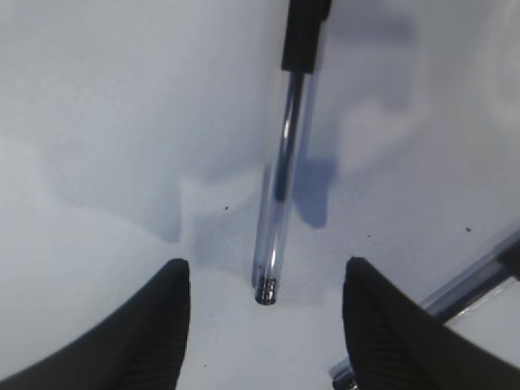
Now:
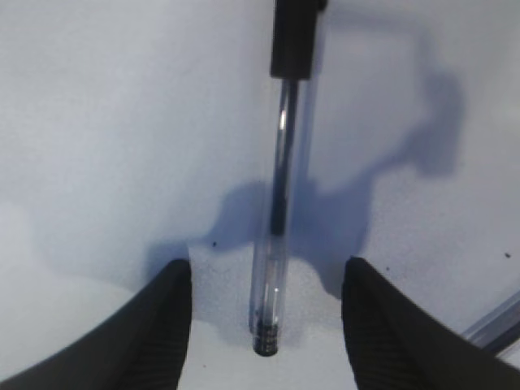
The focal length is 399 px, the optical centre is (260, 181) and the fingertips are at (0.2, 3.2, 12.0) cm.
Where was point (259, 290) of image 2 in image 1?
[263, 246]
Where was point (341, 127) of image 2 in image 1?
[336, 115]
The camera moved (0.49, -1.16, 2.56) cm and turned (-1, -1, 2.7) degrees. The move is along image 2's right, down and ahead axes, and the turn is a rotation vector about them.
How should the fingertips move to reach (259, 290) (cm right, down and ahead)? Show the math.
Same point in image 1: (263, 246)
Lens distortion: small
Corrected for the turn = (263, 246) rotated by (1, 1, -2.7) degrees = (273, 239)
Parallax in y = 239 − 290 = -51 px
Pixels from centre = 239 − 181 = 58 px
Depth = (focal length × move down − pixels from centre × move ahead) ÷ parallax = (399 × (-1.16) − 58 × 2.56) ÷ (-51) = (-462.84 − 148.48) ÷ (-51) = -611.32 ÷ (-51) = 12.0 cm
Right of the camera = (x − centre x) × depth ÷ focal length = (259 − 260) × 12.0 ÷ 399 = 0.0 cm
Down from the camera = (y − centre y) × depth ÷ focal length = (290 − 181) × 12.0 ÷ 399 = 3.3 cm
Offset = (right, down, depth) − fingertips = (0.0, 3.3, 12.0) − (0.2, 3.2, 12.0) = (-0.2, 0.1, 0.0) cm
Between the fingers? yes
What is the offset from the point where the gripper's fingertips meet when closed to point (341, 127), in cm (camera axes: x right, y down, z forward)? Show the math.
Same point in image 1: (336, 115)
Lens distortion: small
Corrected for the turn = (336, 115) rotated by (1, 1, -2.7) degrees = (340, 104)
Parallax in y = 104 − 127 = -23 px
Pixels from centre = 104 − 181 = -77 px
Depth = (focal length × move down − pixels from centre × move ahead) ÷ parallax = (399 × (-1.16) − (-77) × 2.56) ÷ (-23) = (-462.84 − (-197.12)) ÷ (-23) = -265.72 ÷ (-23) = 11.6 cm
Right of the camera = (x − centre x) × depth ÷ focal length = (341 − 260) × 11.6 ÷ 399 = 2.4 cm
Down from the camera = (y − centre y) × depth ÷ focal length = (127 − 181) × 11.6 ÷ 399 = -1.6 cm
Offset = (right, down, depth) − fingertips = (2.4, -1.6, 11.6) − (0.2, 3.2, 12.0) = (2.2, -4.8, -0.4) cm
Between the fingers? no
